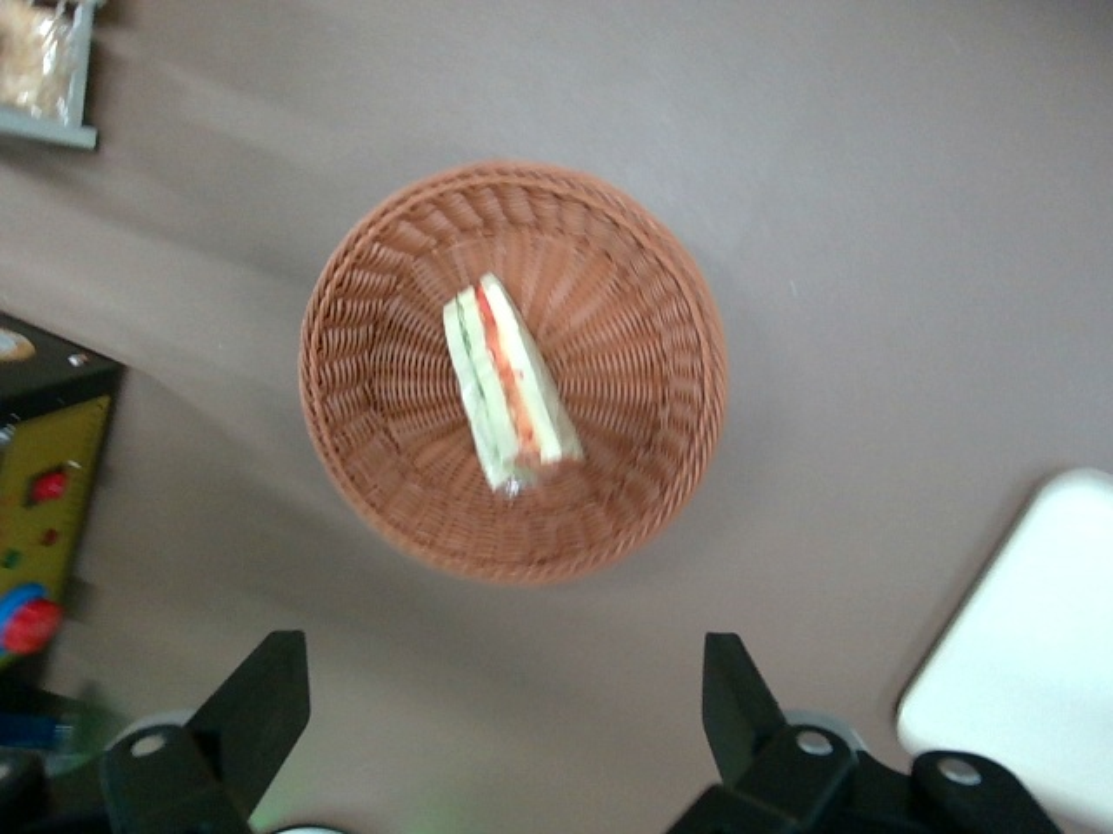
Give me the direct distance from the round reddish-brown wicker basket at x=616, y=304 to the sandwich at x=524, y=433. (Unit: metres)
0.135
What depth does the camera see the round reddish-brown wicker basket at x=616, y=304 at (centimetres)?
48.1
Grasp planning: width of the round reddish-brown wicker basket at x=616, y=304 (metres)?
0.290
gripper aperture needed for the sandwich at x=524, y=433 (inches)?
2.2
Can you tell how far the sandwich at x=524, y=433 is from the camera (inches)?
15.8
